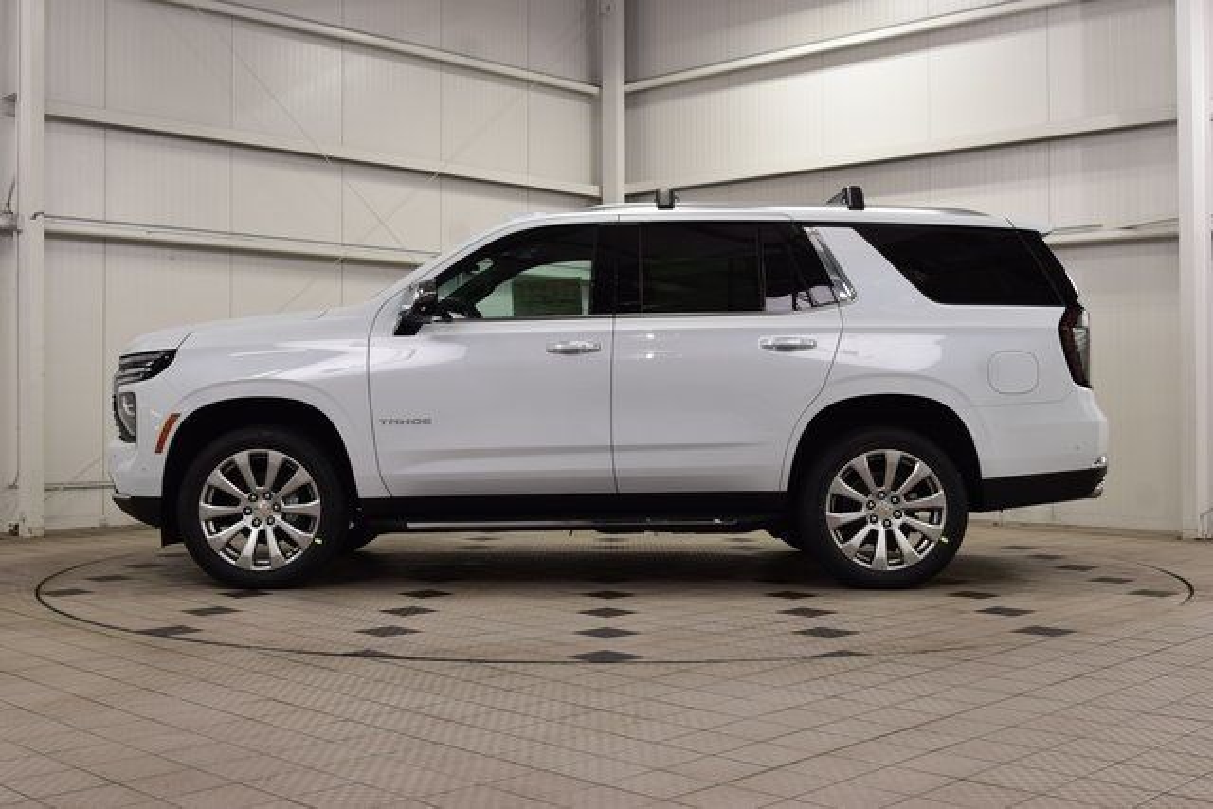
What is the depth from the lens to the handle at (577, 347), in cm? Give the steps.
Opposite edges: (546, 350), (601, 346)
Actual size parallel to the image plane ≈ 27.3 cm
Size in pixels = √((601 − 546)² + (350 − 346)²) = 55 px
Focal length ≈ 1450 px
Depth = focal length × actual size ÷ size in pixels = 1450 × 27.3 ÷ 55 = 719.7 cm
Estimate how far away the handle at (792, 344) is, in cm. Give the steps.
Opposite edges: (760, 344), (817, 344)
Actual size parallel to the image plane ≈ 27.9 cm
Size in pixels = 817 − 760 = 57 px
Depth = focal length × actual size ÷ size in pixels = 1450 × 27.9 ÷ 57 = 709.7 cm
